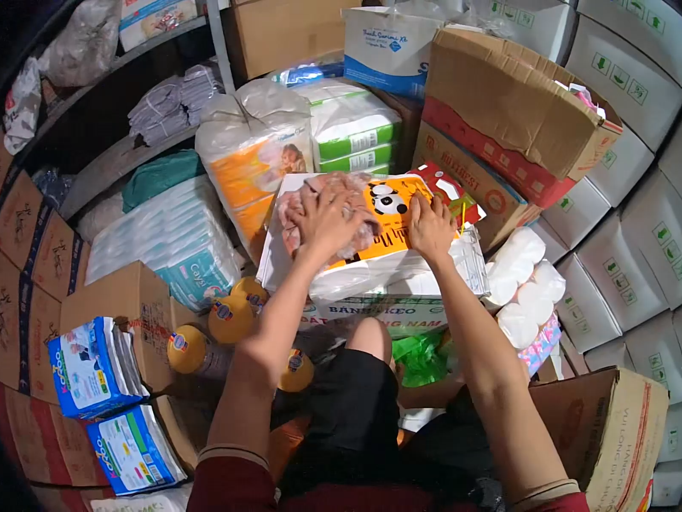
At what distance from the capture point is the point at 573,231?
71.9cm

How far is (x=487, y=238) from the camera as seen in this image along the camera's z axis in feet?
2.139

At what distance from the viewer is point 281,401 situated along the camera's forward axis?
0.734 m

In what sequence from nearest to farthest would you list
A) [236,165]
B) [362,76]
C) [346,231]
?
[346,231] → [236,165] → [362,76]

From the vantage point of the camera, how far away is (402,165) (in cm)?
90.3

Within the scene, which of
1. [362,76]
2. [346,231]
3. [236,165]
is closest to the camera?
[346,231]

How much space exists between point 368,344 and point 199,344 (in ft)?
1.403

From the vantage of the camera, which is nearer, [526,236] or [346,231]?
[346,231]

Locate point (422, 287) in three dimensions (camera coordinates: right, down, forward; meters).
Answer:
(0.166, 0.065, 0.515)

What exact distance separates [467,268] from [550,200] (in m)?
0.269

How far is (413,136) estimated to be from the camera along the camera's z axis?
0.790 meters

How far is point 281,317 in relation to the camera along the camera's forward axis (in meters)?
0.333

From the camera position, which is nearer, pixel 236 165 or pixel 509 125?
pixel 509 125

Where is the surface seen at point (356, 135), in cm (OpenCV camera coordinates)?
(4.1, -35.4, 71.7)

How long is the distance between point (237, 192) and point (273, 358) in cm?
53.4

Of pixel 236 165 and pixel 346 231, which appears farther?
pixel 236 165

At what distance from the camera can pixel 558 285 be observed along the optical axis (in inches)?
21.86

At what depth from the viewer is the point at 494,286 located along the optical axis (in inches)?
21.48

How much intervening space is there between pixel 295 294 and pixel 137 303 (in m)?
0.578

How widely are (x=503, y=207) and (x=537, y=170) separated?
144 millimetres

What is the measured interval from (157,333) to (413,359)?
0.830 meters

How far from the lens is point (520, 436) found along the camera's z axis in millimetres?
172

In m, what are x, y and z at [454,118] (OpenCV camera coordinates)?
(0.279, -0.348, 0.549)
